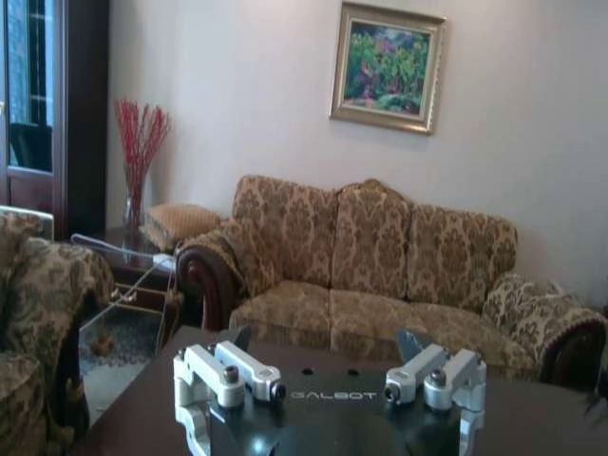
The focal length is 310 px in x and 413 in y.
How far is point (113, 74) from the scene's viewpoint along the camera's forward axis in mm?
2476

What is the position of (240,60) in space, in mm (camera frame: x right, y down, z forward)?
(-528, -1018, 2431)

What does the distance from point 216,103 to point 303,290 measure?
4.447ft

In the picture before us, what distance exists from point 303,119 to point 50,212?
188.3 centimetres

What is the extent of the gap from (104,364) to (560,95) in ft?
11.41

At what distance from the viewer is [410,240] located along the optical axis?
7.255 ft

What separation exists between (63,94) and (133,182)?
59.0cm

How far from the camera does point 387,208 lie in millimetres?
2235

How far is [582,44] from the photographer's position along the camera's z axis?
7.575ft

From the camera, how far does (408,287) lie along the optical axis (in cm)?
216.2

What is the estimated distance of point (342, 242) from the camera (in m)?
2.21

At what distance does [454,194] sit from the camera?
96.96 inches

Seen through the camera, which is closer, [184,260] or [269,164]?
[184,260]

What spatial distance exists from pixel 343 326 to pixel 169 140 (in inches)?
71.74

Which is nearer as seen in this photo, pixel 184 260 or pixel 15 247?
pixel 15 247

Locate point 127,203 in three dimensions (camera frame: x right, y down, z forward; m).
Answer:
(-1.362, -0.163, 2.330)

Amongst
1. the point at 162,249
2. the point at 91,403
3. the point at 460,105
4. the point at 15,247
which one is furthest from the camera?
the point at 460,105

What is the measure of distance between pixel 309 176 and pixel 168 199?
1162 mm

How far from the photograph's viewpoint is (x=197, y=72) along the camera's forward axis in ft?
8.04

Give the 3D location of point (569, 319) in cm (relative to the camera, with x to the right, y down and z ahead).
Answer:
(134.8, 33.7, 158.2)

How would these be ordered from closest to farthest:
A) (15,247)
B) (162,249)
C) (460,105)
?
(15,247) → (162,249) → (460,105)

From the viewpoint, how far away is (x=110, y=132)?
8.203 ft

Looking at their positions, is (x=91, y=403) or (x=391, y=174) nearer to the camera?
(x=91, y=403)
